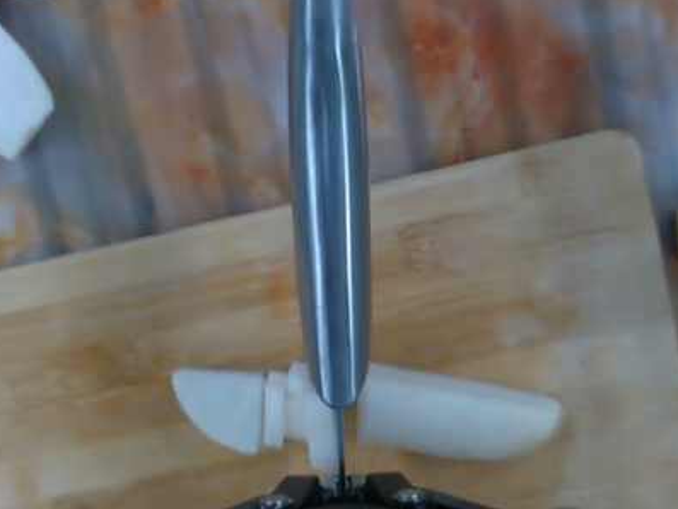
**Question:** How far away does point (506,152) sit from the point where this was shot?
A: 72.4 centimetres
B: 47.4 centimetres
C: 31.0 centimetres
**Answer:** C: 31.0 centimetres

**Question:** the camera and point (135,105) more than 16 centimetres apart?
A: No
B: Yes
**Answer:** B: Yes

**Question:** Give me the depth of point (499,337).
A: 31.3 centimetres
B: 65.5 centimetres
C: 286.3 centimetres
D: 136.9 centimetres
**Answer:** A: 31.3 centimetres

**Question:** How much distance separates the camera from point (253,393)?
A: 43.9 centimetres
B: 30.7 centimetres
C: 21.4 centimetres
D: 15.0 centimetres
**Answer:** B: 30.7 centimetres

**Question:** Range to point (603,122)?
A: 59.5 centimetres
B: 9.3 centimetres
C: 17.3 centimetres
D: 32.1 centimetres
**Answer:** D: 32.1 centimetres

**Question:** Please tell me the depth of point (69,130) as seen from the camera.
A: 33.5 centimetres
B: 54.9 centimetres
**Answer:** A: 33.5 centimetres

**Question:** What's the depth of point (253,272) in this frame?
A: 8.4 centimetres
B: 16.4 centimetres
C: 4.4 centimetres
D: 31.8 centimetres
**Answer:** D: 31.8 centimetres

